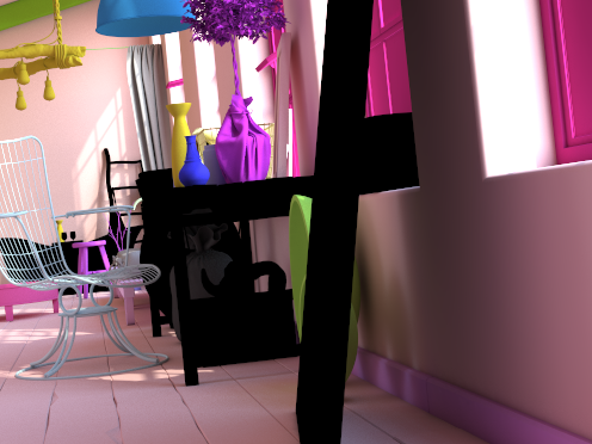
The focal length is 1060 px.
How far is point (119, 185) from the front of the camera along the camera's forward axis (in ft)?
44.1

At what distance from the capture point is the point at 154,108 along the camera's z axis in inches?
458

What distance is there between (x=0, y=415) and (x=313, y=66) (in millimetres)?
1932

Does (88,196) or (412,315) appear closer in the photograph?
(412,315)

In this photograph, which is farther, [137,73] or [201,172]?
[137,73]

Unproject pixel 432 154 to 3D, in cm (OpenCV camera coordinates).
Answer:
(40, -20, 315)

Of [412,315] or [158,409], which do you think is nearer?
[412,315]

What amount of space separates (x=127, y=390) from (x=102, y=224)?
9.25m

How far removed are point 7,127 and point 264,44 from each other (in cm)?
746

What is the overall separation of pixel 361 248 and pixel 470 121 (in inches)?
51.7

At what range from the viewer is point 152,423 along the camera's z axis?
3588 millimetres

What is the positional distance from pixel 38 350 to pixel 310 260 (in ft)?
11.2

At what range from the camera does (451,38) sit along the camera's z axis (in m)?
2.90

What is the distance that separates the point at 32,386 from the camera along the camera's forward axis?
474cm

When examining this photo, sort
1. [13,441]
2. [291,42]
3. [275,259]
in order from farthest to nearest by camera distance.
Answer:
[275,259]
[291,42]
[13,441]

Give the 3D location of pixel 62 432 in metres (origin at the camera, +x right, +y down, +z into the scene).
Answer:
(-0.78, 0.71, 3.55)

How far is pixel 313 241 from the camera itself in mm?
3304

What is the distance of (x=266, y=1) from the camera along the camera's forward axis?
180 inches

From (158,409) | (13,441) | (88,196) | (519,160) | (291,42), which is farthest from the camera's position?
(88,196)

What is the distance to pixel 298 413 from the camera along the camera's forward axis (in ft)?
10.7

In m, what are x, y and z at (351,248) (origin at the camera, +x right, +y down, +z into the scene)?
(0.12, 0.06, 2.42)

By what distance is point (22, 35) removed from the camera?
13216 mm

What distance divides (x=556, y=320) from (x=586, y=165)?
0.40m
